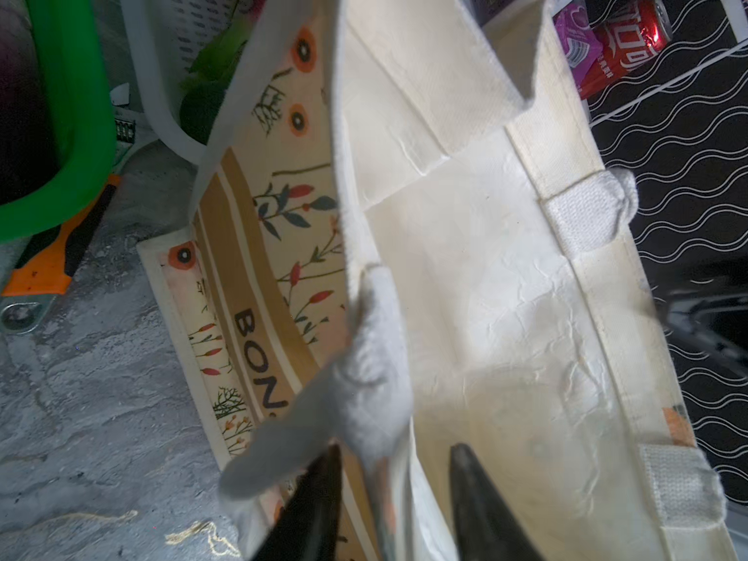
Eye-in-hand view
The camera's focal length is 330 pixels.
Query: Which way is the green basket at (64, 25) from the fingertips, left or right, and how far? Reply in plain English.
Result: Probably 7.5 in left.
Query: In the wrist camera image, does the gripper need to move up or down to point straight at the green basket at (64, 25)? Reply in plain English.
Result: Should be up.
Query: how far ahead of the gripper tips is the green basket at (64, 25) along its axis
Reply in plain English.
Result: The green basket at (64, 25) is 6.8 in ahead.
